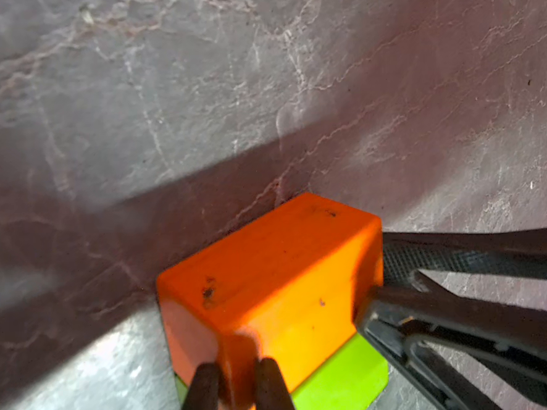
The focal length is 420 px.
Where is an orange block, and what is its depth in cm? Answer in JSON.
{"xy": [264, 296], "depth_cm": 9.6}
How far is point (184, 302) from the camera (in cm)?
9.9
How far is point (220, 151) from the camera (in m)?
0.12
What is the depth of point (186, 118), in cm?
11.1
